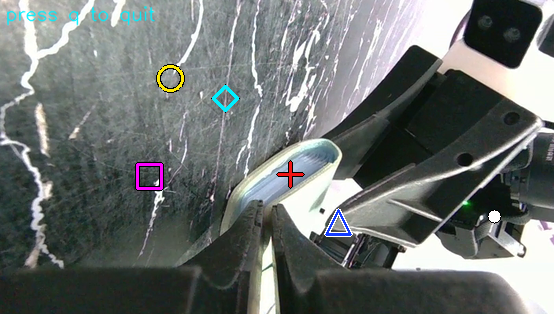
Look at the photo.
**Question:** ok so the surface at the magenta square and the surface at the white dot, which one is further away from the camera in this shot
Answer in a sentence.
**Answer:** My answer is the surface at the white dot.

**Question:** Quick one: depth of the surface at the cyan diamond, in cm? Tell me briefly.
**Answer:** Roughly 10.2 cm from the viewpoint.

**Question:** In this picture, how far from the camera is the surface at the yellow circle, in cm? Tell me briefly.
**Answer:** Roughly 7.6 cm from the viewpoint.

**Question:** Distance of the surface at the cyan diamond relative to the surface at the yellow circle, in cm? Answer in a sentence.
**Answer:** That's roughly 2.7 cm.

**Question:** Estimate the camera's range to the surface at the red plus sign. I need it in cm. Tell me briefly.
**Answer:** Approximately 17.0 cm.

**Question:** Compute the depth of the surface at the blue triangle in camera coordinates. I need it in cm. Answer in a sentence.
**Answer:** The depth is 17.9 cm.

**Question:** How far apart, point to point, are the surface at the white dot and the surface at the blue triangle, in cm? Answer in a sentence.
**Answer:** My estimate is 12.6 cm.

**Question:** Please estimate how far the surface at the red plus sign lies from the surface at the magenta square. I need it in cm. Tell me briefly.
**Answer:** roughly 9.2 cm

